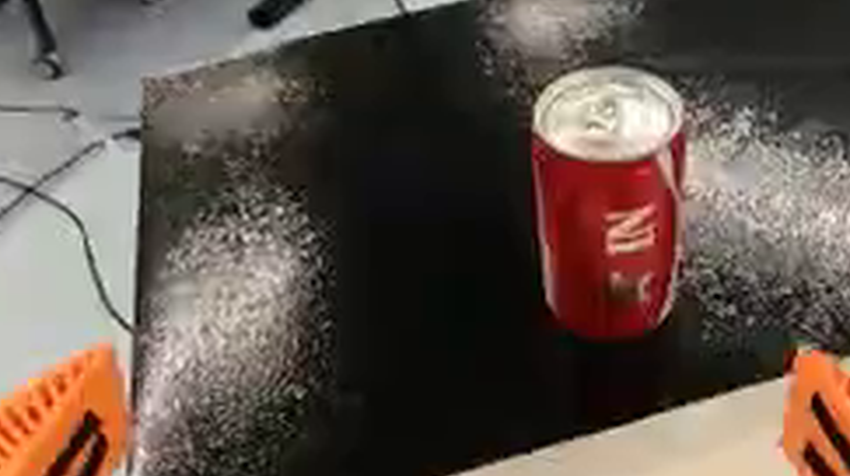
how long is the red can seen at [610, 208] actually, not in the image
Answer in m. Tell me briefly.
Roughly 0.12 m at its longest.

Distance of the red can seen at [610, 208] relative to the black fridge seen at [316, 400]? Answer in m. Tell me briefly.
My estimate is 0.15 m.

Estimate depth: the black fridge seen at [316, 400]. Answer in m. Tell me briefly.
I'd say 0.36 m.

Is the red can seen at [610, 208] small enough across to fit a 0.1 m opening? (Y/N)
Y

